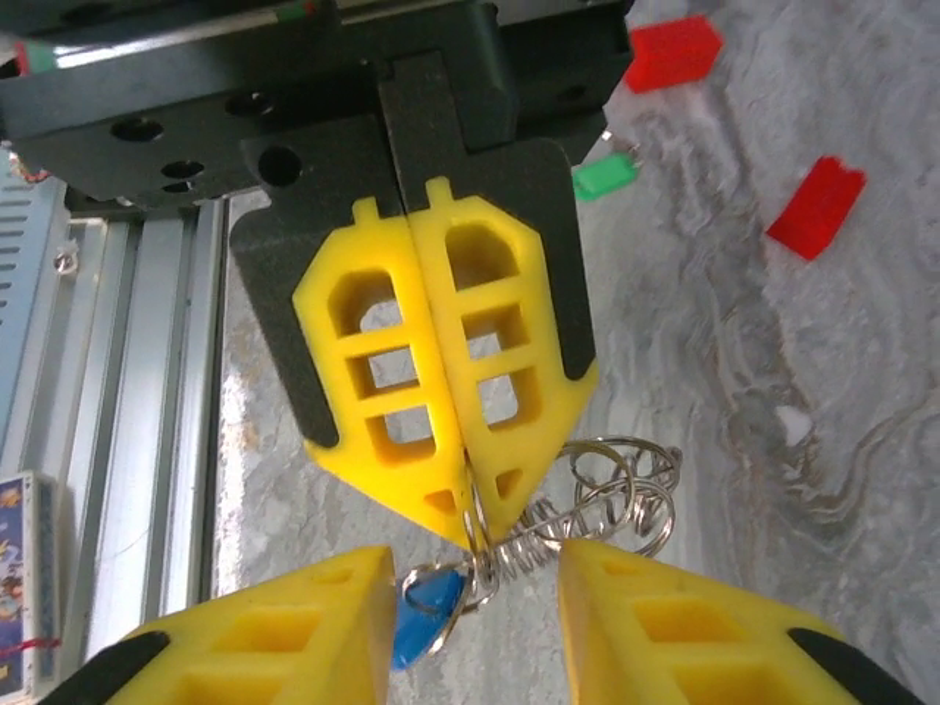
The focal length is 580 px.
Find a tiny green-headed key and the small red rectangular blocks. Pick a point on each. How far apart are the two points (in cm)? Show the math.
Tiny green-headed key: at (605, 178), depth ≈ 35.5 cm
Small red rectangular blocks: at (817, 207), depth ≈ 33.5 cm
Offset across the image ≈ 12.3 cm
Depth offset = 35.5 - 33.5 = 2.0 cm
Distance = √(offset across the image² + depth offset²) = √(12.3² + 2.0²) = 12.5 cm
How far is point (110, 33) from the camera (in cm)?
8.0
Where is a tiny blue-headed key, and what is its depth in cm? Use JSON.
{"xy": [428, 613], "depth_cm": 10.8}
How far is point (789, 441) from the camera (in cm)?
29.4
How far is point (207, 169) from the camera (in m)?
0.10
